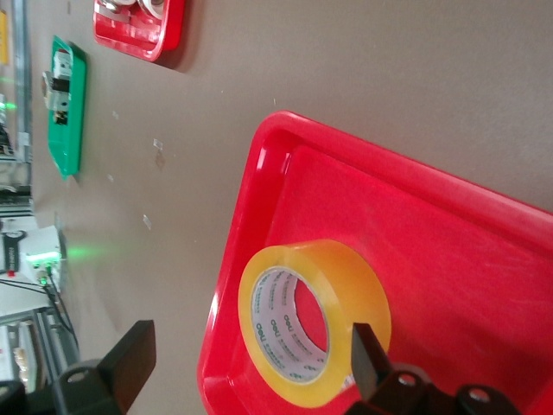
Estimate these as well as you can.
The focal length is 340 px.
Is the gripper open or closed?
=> Open.
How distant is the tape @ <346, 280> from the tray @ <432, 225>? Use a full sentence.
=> A string stretched from the tray @ <432, 225> to the tape @ <346, 280> would measure 6.4 centimeters.
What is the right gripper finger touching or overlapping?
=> It overlaps the yellow tape roll.
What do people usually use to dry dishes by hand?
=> A dish towel.
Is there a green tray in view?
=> Yes, at the upper left.
